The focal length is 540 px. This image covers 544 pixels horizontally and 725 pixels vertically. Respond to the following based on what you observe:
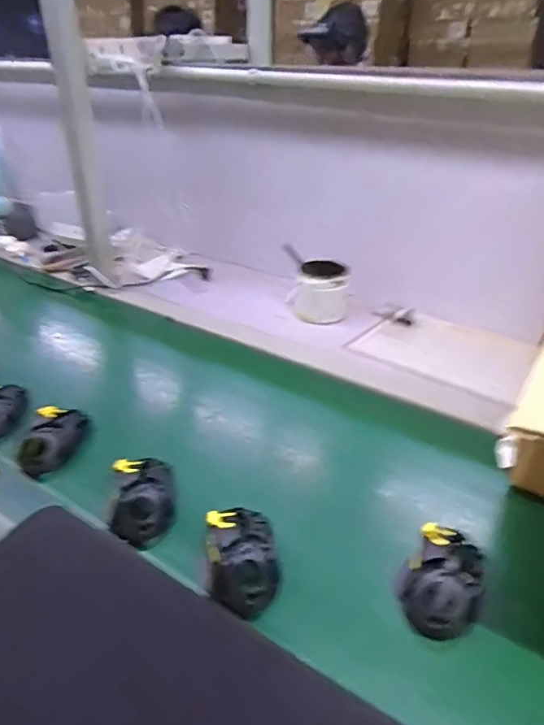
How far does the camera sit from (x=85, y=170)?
101.4 centimetres

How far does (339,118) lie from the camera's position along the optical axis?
115.9 cm

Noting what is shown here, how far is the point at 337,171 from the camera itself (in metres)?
1.24

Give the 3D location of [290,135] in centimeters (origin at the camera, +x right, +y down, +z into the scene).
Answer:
(4.1, -50.4, 119.1)

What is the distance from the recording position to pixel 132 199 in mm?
1167

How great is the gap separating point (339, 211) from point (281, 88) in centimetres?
32.2

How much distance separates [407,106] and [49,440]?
940 millimetres

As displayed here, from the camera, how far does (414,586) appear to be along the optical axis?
489mm

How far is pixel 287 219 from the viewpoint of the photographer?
136.1 cm

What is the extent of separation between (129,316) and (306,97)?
59.7 centimetres

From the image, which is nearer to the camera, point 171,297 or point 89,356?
point 171,297

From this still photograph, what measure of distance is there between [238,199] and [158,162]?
0.794 ft

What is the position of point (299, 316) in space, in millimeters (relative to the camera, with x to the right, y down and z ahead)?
(50, -83, 970)

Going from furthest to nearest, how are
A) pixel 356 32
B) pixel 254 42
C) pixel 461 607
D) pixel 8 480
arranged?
pixel 356 32
pixel 254 42
pixel 8 480
pixel 461 607

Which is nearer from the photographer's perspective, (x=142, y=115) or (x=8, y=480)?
(x=8, y=480)

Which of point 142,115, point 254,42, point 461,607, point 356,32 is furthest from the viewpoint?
point 356,32

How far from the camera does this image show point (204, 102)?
1.07 meters

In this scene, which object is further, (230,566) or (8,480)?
(8,480)

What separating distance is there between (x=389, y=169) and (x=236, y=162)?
1.148 ft

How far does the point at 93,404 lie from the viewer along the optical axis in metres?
1.35

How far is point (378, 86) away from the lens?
1.09 metres

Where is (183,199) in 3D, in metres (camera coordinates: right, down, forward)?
(-0.206, -0.379, 1.251)

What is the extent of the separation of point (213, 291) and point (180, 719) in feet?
2.70
